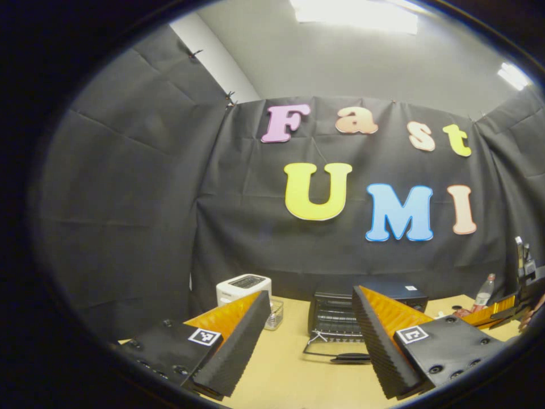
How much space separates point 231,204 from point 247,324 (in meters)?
0.913

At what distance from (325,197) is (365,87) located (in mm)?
2099

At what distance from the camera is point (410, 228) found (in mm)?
680

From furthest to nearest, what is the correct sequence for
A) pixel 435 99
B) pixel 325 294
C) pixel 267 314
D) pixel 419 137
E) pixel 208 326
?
pixel 435 99, pixel 419 137, pixel 325 294, pixel 267 314, pixel 208 326

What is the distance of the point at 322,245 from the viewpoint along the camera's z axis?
808 mm

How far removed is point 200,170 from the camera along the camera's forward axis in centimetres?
100.1

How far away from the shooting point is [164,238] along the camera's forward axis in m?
0.771

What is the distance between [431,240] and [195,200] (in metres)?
1.283

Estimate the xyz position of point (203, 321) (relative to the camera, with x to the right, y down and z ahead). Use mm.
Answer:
(-49, 82, 86)

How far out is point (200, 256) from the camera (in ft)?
3.198

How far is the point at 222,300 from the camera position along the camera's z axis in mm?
511

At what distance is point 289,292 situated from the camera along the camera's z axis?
80.7 centimetres

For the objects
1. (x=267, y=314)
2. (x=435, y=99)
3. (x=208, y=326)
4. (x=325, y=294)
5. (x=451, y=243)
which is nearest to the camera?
(x=208, y=326)

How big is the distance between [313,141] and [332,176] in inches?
10.79

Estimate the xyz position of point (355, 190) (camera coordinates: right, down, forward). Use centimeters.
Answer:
(40.3, -8.3, 81.7)

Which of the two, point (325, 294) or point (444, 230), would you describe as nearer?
point (325, 294)

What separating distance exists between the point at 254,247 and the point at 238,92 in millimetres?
2022

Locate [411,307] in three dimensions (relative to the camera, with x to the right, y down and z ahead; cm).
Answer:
(37.2, 33.4, 31.6)

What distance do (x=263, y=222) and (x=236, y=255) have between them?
256mm

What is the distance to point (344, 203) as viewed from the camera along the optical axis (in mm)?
818

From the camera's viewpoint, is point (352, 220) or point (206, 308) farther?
point (206, 308)

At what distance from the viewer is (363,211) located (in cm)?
78.0

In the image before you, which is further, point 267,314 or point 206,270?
point 206,270
